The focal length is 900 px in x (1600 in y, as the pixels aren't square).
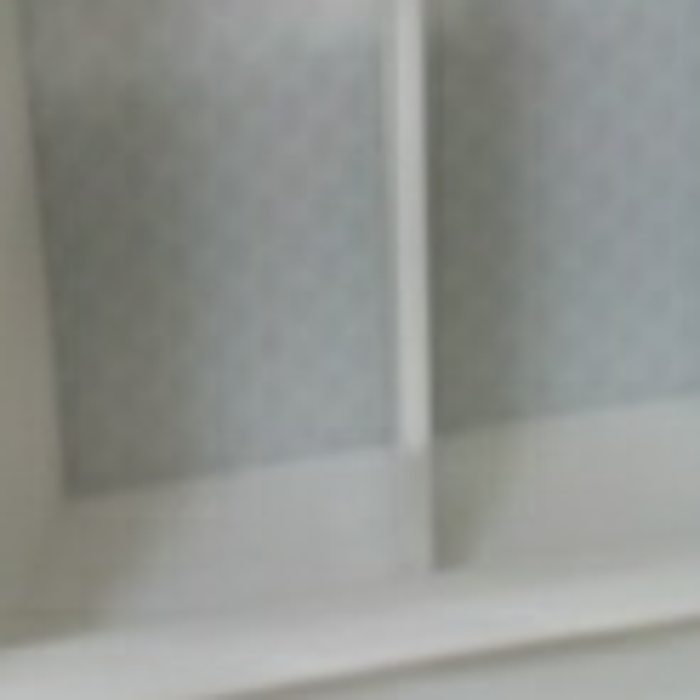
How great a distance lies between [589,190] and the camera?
6.48 inches

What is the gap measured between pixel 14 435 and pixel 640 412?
11.2 centimetres

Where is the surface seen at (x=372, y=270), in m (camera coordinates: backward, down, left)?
(-0.165, -0.008, -0.004)

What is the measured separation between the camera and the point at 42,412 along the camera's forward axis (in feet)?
0.523

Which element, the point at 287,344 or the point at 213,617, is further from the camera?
the point at 287,344

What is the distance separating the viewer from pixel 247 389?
0.169m

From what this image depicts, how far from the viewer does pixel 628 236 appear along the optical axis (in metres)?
0.167

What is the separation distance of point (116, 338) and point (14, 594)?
33mm

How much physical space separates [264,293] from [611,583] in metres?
0.071

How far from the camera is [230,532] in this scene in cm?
16.0

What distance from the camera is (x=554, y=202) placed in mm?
165

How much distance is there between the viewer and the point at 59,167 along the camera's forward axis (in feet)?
0.522

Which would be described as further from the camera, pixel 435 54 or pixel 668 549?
pixel 435 54

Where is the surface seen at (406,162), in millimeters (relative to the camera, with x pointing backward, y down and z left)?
(-132, -16, -8)

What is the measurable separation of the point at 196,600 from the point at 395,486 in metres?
0.038

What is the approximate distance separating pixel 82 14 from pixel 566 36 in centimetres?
8.5

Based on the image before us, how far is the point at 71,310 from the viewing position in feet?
0.539

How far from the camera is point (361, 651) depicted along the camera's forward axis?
12.2 centimetres

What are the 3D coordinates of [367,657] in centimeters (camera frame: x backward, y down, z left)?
(-12.2, 2.3, -0.2)

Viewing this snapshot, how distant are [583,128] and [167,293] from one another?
0.078m
